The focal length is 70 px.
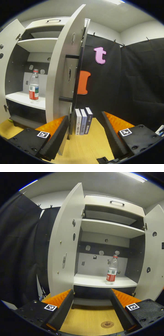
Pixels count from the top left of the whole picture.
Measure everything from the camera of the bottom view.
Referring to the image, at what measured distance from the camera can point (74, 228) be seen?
299mm

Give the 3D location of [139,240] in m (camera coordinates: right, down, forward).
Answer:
(0.457, -0.127, 0.444)

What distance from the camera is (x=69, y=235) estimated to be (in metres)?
0.259

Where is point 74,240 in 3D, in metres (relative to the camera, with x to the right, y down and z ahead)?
(-0.036, -0.072, 0.331)

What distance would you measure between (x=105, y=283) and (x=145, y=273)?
280 millimetres

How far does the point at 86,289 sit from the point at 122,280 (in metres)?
0.338

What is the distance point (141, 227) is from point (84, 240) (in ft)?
1.739

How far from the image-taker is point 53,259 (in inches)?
6.66

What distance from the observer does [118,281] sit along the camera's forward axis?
1.484ft

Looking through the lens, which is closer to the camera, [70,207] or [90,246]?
[70,207]

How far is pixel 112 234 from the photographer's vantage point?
632mm

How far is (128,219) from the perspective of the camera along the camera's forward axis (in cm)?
48.4

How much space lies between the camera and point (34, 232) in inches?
33.23

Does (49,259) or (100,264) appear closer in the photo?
(49,259)

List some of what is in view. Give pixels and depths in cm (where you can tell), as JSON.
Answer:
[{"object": "water bottle", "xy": [112, 269]}, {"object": "desk", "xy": [89, 320]}, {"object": "doors", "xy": [64, 240], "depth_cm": 21.6}]

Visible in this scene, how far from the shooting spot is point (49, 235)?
90.8 centimetres

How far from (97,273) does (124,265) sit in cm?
29.8

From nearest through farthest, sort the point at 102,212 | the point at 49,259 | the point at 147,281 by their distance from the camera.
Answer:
the point at 49,259
the point at 147,281
the point at 102,212
